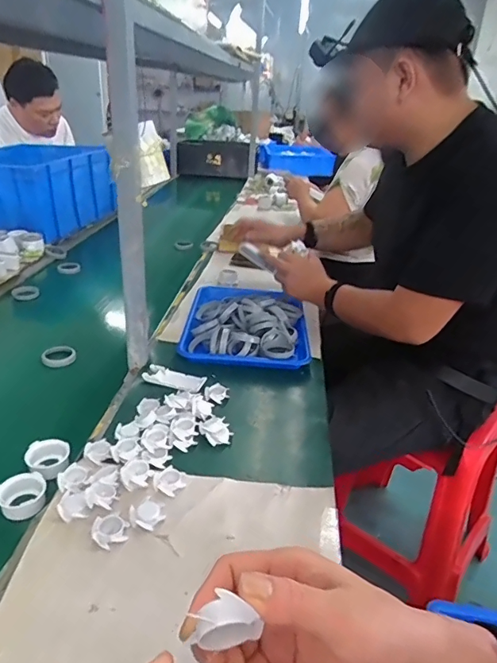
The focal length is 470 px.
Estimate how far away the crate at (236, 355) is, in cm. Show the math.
Opposite edges: (179, 341), (310, 353)
Real span ~ 28.0 cm
Span in pixels = sqrt((310 - 179)**2 + (353 - 341)**2) = 132 px
Distance = focal length * real span / span in pixels = 470 * 28.0 / 132 = 99.7 cm
